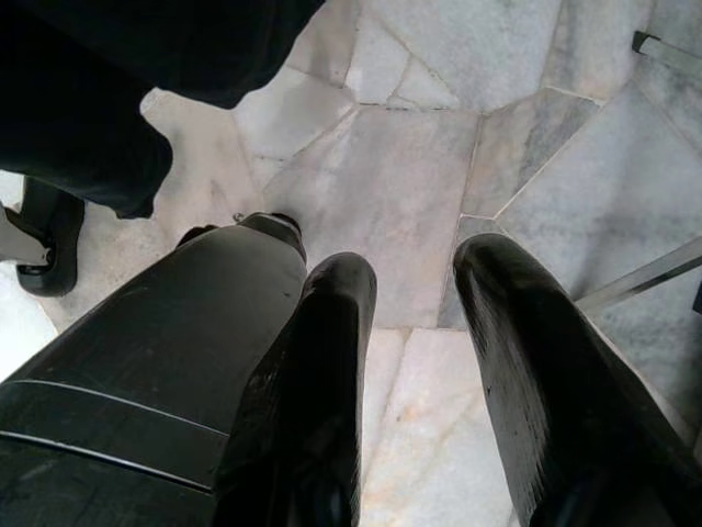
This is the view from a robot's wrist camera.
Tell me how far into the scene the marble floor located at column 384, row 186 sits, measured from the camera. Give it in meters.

Somewhere near 0.625 meters.

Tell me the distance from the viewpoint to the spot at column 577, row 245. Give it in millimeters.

The spot at column 577, row 245 sits about 671 millimeters away.

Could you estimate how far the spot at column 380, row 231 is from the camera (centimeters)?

63.3 centimeters from the camera.

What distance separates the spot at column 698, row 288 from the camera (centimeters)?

Estimated at 71.3 centimeters.

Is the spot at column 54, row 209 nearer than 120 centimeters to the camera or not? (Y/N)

Y.

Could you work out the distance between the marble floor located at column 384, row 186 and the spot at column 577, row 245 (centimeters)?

Roughly 31.2 centimeters in a straight line.

